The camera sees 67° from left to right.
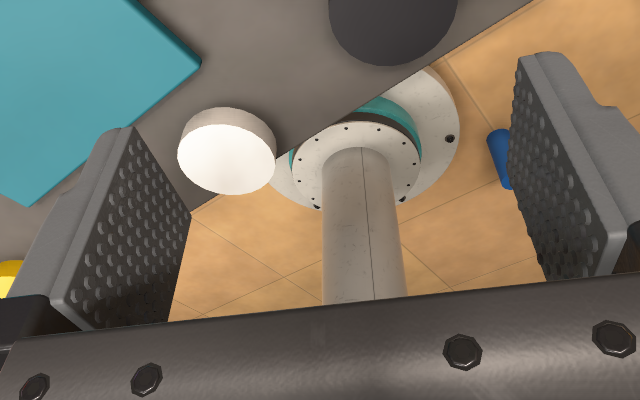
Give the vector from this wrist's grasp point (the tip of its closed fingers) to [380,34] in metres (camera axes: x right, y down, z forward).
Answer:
(0.023, -0.056, 0.072)

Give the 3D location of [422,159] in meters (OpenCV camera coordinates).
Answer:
(0.273, -0.108, 1.279)

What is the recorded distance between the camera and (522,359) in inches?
2.30

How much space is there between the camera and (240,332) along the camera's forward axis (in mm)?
69

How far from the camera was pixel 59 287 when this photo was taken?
0.092 metres

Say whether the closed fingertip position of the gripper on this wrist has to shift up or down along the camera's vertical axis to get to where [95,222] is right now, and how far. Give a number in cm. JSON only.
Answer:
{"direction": "down", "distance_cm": 1.9}

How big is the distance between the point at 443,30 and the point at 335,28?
45 mm

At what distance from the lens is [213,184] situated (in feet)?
0.888

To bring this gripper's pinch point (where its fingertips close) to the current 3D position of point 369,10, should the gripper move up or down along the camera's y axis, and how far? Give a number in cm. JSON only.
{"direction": "up", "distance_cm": 6.3}

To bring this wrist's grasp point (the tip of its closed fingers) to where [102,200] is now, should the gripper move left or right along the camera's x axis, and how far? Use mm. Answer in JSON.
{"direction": "left", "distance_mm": 51}

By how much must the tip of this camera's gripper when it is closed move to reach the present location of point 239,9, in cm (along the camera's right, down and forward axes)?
(-3.7, -6.9, 7.8)

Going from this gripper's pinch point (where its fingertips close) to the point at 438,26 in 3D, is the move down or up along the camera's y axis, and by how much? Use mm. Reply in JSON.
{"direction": "up", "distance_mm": 58}

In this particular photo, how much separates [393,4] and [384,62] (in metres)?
0.026

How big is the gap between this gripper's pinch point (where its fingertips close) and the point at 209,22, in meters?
0.117

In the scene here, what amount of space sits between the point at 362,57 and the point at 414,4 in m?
0.031

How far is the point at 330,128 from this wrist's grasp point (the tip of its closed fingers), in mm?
960

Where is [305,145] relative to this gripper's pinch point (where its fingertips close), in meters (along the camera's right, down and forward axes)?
(-0.036, -0.113, 0.986)

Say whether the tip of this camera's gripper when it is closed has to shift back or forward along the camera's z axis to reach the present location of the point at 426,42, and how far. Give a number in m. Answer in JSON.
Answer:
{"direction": "forward", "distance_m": 0.075}

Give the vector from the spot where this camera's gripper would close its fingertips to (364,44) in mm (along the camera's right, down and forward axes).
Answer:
(17, -53, 76)

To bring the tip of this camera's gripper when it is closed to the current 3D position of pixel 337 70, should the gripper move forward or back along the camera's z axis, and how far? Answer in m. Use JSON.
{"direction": "forward", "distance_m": 0.101}
